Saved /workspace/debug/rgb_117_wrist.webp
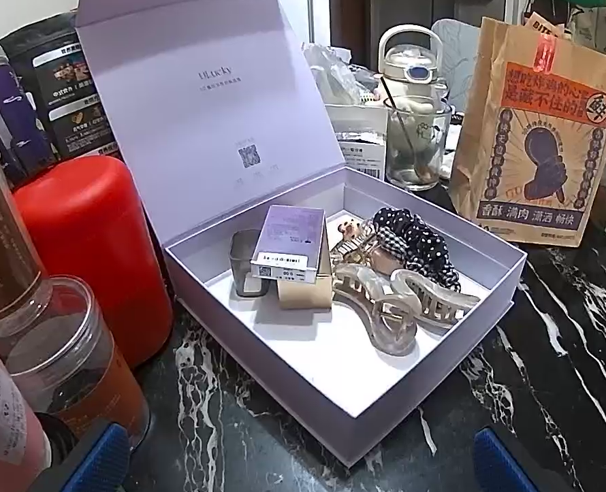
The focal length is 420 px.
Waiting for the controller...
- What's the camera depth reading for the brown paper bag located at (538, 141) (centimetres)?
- around 36.7 cm
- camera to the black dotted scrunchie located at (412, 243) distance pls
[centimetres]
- around 35.5 cm
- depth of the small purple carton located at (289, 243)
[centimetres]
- around 33.7 cm
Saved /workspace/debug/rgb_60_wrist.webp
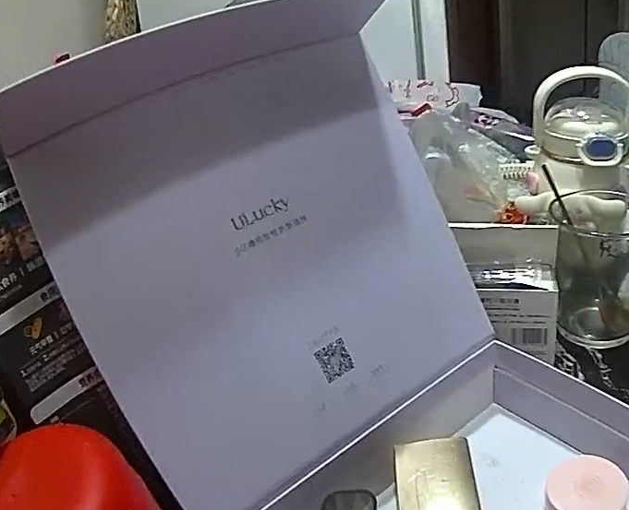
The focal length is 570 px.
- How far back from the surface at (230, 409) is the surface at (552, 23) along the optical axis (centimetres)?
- around 271.6 cm
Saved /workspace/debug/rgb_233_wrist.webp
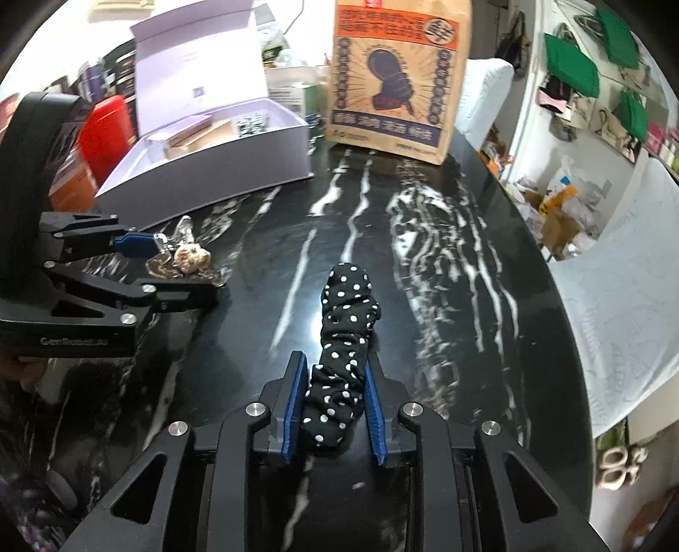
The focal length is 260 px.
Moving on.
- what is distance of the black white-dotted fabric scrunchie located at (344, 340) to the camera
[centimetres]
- around 12.3 cm
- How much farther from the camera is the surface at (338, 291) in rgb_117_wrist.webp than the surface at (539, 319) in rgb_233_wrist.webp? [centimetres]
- 21.3 cm
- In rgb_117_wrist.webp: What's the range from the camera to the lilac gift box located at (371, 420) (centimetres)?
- around 22.7 cm
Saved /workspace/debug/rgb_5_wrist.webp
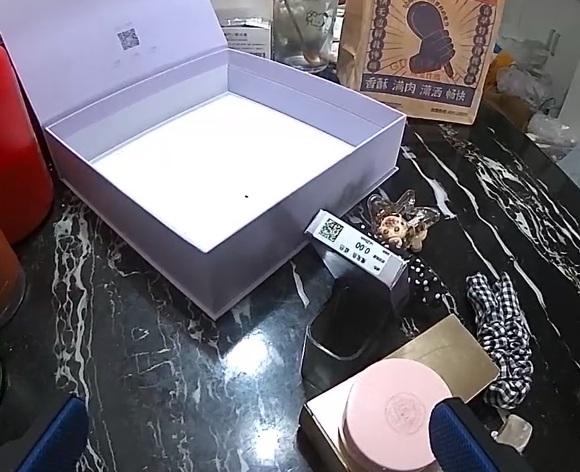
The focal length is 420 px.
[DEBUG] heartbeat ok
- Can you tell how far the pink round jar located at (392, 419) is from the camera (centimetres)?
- around 15.3 cm
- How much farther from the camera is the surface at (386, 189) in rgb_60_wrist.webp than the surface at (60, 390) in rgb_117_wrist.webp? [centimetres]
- 15.1 cm
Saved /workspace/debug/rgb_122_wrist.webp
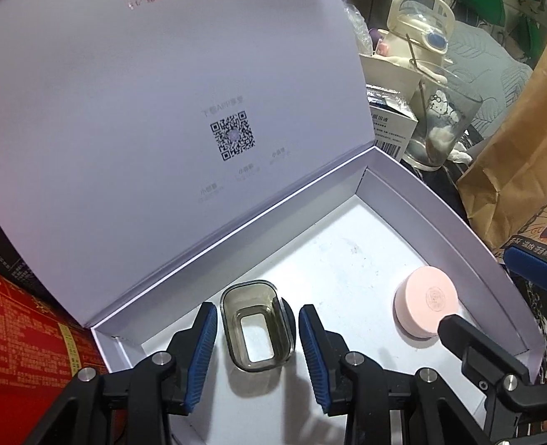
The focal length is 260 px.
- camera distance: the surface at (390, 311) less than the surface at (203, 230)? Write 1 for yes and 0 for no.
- 0
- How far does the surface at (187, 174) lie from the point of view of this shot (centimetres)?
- around 10.5 cm
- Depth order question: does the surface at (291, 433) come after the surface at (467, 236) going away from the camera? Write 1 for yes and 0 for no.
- 0
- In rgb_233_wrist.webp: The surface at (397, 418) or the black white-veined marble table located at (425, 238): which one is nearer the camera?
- the surface at (397, 418)
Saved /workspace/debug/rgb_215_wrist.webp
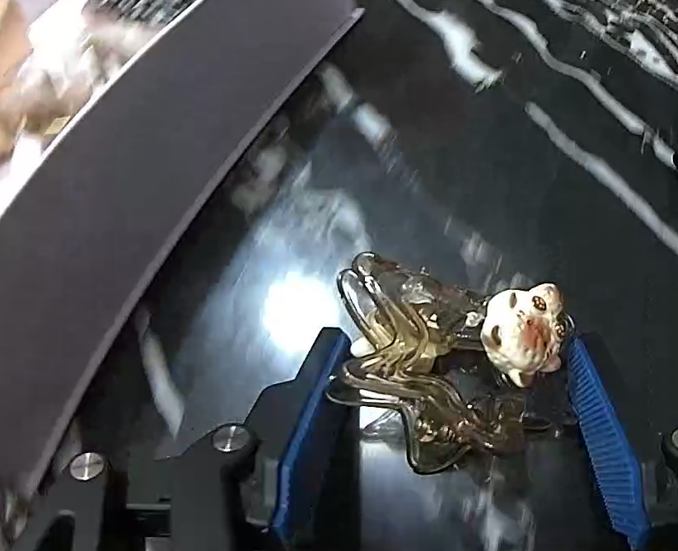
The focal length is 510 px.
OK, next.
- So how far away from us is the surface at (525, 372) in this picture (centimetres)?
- around 9.9 cm
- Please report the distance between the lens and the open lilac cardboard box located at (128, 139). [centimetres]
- around 12.6 cm
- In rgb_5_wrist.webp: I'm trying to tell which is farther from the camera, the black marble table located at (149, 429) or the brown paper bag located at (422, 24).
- the brown paper bag
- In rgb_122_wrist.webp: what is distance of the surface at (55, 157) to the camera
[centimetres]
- around 6.8 cm
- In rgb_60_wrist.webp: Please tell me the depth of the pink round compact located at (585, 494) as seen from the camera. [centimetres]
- around 26.8 cm
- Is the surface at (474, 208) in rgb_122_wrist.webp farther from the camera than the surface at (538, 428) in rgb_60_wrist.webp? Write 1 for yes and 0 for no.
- 0
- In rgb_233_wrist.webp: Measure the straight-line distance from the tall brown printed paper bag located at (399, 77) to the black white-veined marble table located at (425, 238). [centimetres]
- around 20.1 cm
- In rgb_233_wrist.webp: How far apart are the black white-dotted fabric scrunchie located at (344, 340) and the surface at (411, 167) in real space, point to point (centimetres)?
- around 24.2 cm
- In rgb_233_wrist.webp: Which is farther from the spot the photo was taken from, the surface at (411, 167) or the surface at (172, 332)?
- the surface at (411, 167)
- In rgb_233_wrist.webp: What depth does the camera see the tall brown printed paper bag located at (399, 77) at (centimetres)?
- around 21.5 cm
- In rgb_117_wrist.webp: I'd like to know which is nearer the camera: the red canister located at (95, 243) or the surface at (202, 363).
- the red canister located at (95, 243)
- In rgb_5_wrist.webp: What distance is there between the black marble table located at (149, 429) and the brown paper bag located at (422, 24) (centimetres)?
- around 42.2 cm
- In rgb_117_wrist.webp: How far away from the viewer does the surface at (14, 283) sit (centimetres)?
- around 18.6 cm
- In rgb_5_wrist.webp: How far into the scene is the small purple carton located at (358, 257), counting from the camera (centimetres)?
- around 18.7 cm
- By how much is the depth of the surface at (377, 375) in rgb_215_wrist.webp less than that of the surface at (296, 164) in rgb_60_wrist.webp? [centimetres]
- 21.4 cm
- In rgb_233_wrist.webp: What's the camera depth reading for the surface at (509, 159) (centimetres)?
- around 141.6 cm
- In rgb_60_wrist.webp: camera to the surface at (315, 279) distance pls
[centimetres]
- around 31.1 cm
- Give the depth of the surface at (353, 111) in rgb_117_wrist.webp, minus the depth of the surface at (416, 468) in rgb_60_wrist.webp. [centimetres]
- 19.1 cm
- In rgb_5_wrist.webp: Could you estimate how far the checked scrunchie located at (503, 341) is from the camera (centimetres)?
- around 21.7 cm
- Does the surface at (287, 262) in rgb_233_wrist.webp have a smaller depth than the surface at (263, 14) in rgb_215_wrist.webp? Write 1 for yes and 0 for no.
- 0
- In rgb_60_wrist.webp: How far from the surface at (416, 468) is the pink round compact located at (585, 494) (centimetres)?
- around 9.9 cm
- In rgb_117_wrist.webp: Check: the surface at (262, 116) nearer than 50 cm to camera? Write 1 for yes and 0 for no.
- 1
